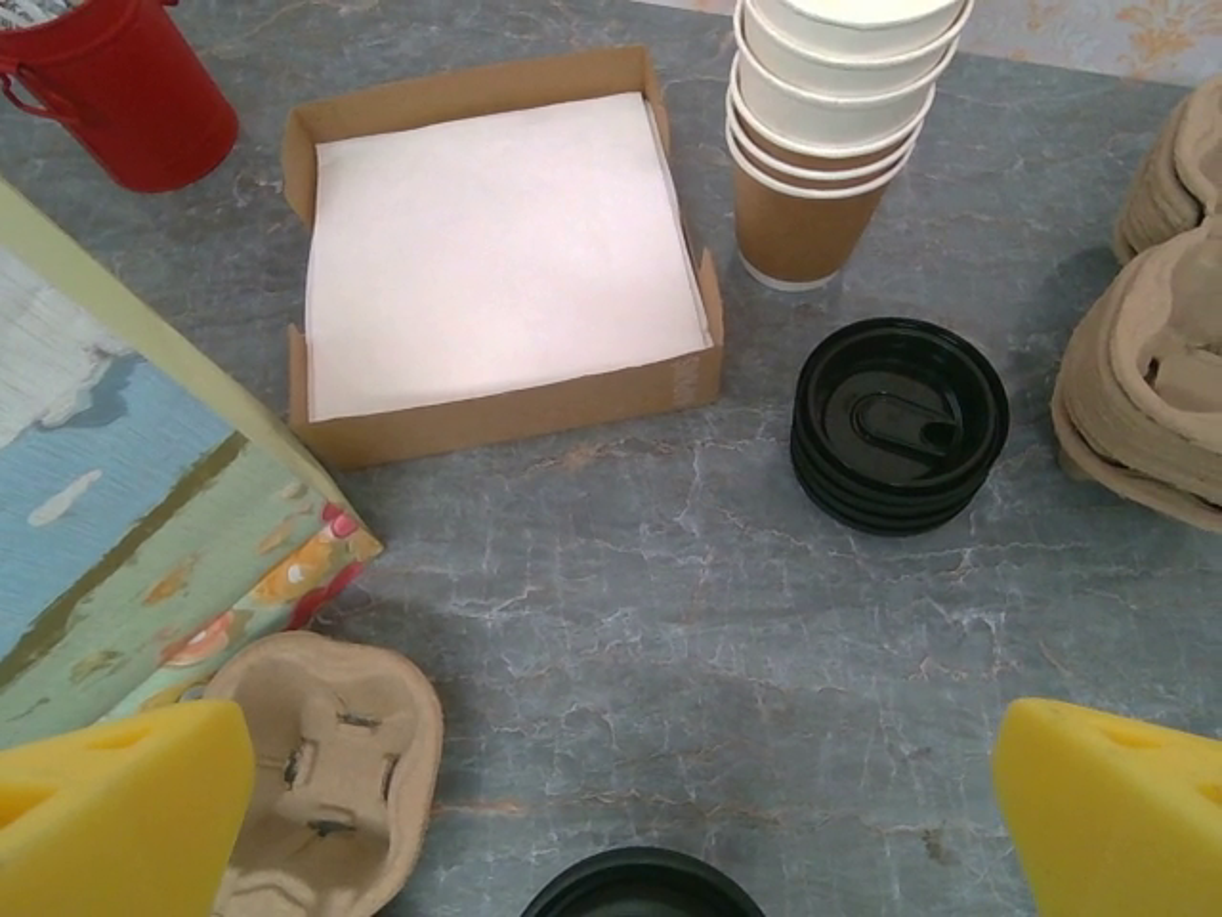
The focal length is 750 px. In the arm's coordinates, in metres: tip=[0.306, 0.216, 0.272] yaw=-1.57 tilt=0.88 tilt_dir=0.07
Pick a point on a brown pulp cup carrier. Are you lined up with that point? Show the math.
Brown pulp cup carrier: pixel (340, 715)
Where the gripper would land if it went straight down: (669, 772)
Offset right in the image ≈ -0.151 m
Offset up in the image ≈ 0.024 m
Image right, in the arm's axes = (cos(yaw), sin(yaw)) = (cos(-1.57), sin(-1.57)) = (0.001, -1.000)
Image up, in the arm's axes = (-sin(yaw), cos(yaw)) = (1.000, 0.001)
Move = offset right * image right + offset up * image up = -0.151 * (0.001, -1.000) + 0.024 * (1.000, 0.001) = (0.024, 0.151) m
Goal = tip + move = (0.306, 0.216) + (0.024, 0.151) = (0.330, 0.367) m
Length of the move = sqrt(0.024^2 + 0.151^2) = 0.153 m
Lined up (within 0.02 m)? 0.153 >= 0.02, so no
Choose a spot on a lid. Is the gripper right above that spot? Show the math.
Lid: pixel (902, 405)
Where the gripper would land if it went straight down: (669, 772)
Offset right in the image ≈ 0.112 m
Offset up in the image ≈ 0.154 m
Image right, in the arm's axes = (cos(yaw), sin(yaw)) = (cos(-1.57), sin(-1.57)) = (0.001, -1.000)
Image up, in the arm's axes = (-sin(yaw), cos(yaw)) = (1.000, 0.001)
Move = offset right * image right + offset up * image up = 0.112 * (0.001, -1.000) + 0.154 * (1.000, 0.001) = (0.154, -0.112) m
Goal = tip + move = (0.306, 0.216) + (0.154, -0.112) = (0.460, 0.104) m
Length of the move = sqrt(0.154^2 + (-0.112)^2) = 0.190 m
Lined up (within 0.02 m)? 0.190 >= 0.02, so no
